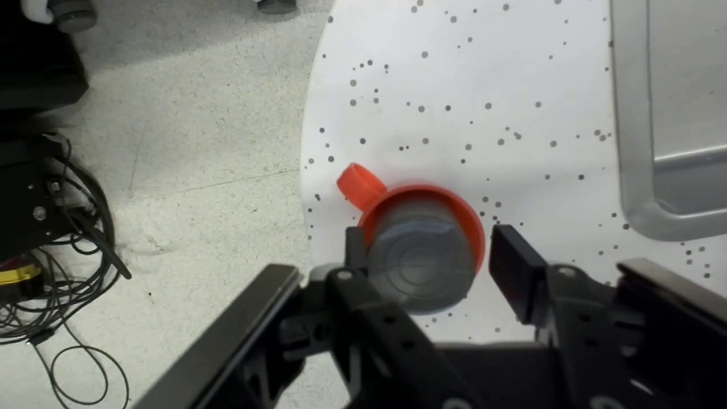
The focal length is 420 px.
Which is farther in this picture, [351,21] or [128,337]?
[128,337]

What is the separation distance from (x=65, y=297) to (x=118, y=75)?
503 millimetres

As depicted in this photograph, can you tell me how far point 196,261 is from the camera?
86.4 cm

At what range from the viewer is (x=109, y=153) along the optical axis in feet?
2.67

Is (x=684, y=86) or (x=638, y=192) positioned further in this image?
(x=684, y=86)

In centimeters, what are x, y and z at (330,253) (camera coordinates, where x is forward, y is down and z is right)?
(23.1, 2.7, -1.8)

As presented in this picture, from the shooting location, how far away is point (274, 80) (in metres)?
0.74

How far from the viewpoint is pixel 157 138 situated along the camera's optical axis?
2.615 ft

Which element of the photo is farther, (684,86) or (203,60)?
(203,60)

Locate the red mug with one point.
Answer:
(472, 225)

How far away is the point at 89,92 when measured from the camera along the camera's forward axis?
2.576 ft

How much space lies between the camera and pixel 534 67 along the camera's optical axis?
194mm

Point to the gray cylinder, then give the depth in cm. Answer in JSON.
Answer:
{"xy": [420, 263], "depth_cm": 15.3}

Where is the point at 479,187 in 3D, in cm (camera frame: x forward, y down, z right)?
(21.2, -0.9, 5.9)

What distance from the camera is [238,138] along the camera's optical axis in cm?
78.0

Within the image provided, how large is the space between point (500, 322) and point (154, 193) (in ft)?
2.54

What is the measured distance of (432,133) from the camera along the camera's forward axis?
0.21 m

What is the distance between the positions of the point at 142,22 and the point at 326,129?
0.71 meters

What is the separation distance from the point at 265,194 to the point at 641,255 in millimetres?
680
